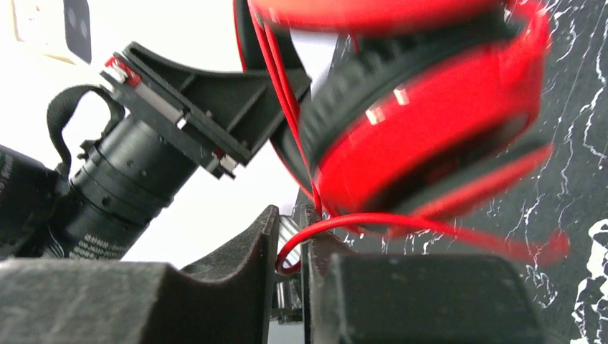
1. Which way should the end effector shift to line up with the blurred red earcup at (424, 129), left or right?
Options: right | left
right
